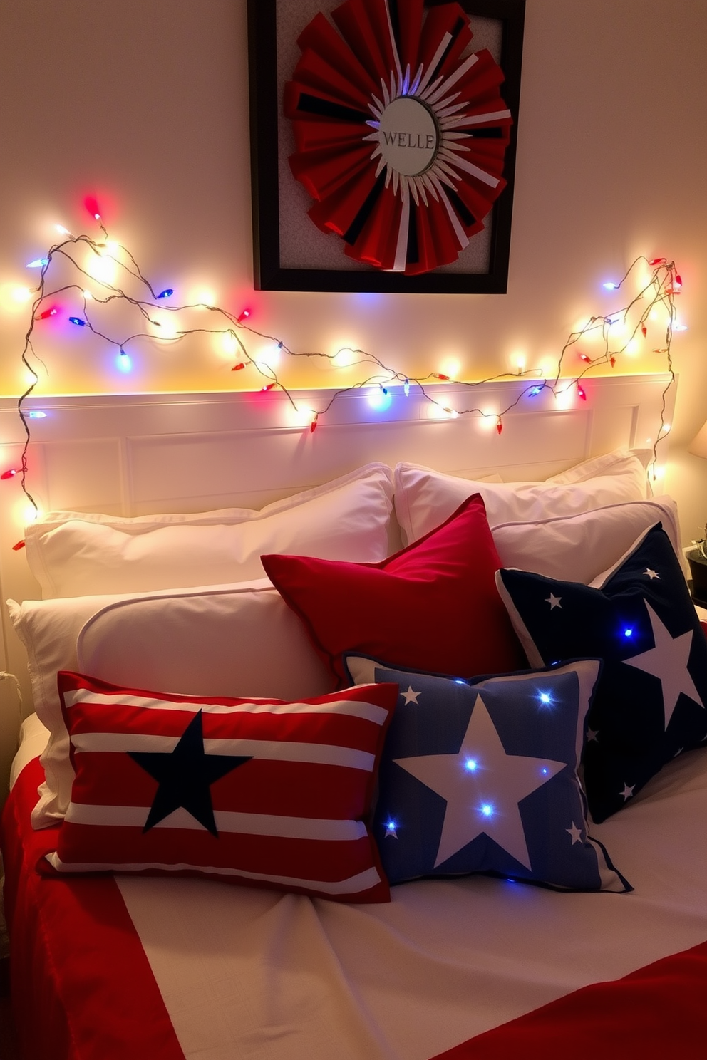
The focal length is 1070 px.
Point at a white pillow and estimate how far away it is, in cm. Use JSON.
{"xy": [212, 540], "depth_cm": 209.1}
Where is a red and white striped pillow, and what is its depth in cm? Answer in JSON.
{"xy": [225, 786], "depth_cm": 157.5}
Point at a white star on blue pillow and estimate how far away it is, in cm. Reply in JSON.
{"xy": [487, 778], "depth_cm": 163.0}
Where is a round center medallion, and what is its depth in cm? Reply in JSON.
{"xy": [408, 136], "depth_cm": 226.7}
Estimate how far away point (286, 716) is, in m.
1.626
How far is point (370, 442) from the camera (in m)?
2.422
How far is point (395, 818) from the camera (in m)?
1.626
